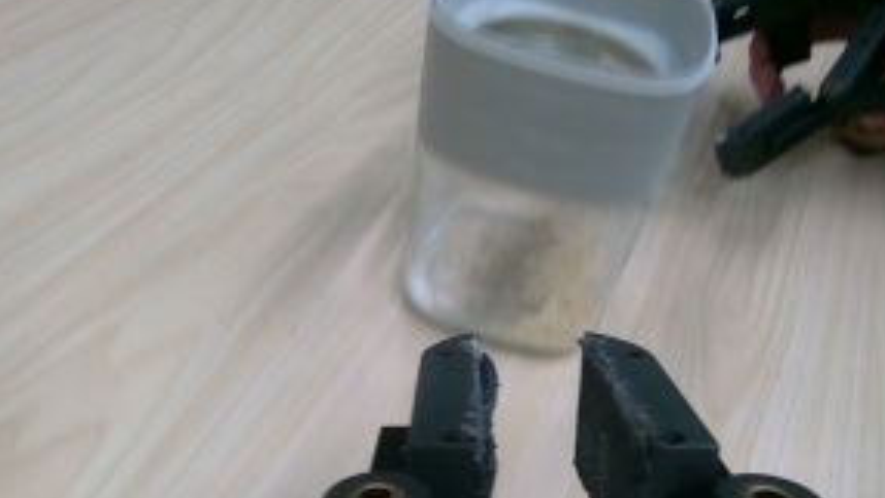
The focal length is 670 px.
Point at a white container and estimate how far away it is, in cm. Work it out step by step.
Position in the image: (533, 255)
Opposite edges: (422, 149), (666, 170)
Size in the image = sqrt((666 - 422)^2 + (170 - 149)^2) = 245 px
True size ≈ 6.7 cm
Distance from the camera = focal length * true size / size in the image = 670 * 6.7 / 245 = 18.3 cm
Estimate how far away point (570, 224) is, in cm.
18.7
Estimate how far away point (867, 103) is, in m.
0.255
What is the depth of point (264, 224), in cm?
25.3
